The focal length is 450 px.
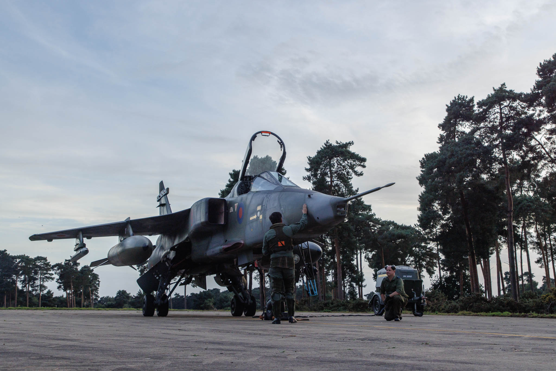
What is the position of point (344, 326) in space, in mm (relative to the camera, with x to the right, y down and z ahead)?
(1231, 2596, 8242)

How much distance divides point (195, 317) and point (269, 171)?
5.57 m

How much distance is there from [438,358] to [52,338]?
13.5 ft

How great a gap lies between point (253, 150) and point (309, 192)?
12.0ft

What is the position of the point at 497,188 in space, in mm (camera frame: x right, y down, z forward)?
(16169, 230, 32906)

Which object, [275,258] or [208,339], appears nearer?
[208,339]

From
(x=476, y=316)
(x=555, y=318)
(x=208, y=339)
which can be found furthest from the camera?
(x=476, y=316)

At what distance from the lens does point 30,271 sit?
71.6 m

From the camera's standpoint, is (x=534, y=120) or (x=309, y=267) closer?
(x=309, y=267)

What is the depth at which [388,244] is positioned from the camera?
2045 inches

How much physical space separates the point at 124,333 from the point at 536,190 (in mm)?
50920

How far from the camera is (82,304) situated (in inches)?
2844

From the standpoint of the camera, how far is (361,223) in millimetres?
45125

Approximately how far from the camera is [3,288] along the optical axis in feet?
228

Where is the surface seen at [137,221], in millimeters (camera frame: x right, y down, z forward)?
(-4516, 1158, 14367)

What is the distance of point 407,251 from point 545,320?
44206 millimetres

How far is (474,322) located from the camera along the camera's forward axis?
10805 millimetres

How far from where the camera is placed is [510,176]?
30797mm

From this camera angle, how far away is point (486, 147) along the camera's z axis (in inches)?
1225

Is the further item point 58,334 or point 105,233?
point 105,233

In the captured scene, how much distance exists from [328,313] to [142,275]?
11297 millimetres

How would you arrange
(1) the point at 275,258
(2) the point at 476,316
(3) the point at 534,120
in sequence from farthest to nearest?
(3) the point at 534,120, (2) the point at 476,316, (1) the point at 275,258

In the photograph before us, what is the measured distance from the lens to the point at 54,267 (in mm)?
71750
